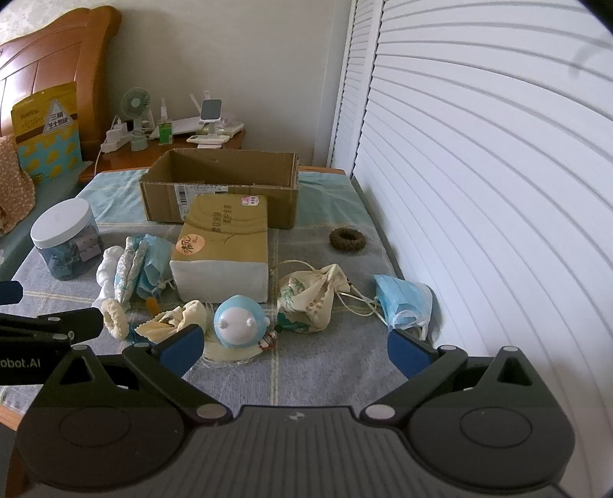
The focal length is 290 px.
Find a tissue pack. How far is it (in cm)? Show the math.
Position in the image: (222, 249)
Endpoints: (174, 248), (267, 248)
Span in the image = 267 - 174 = 93 px
Actual span ≈ 9.2 cm
Depth = focal length · actual span / span in the image = 290 · 9.2 / 93 = 28.7 cm
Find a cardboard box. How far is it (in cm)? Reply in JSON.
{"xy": [219, 188], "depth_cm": 34.8}
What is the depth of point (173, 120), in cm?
88.3
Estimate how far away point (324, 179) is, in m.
0.532
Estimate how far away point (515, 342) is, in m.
0.159
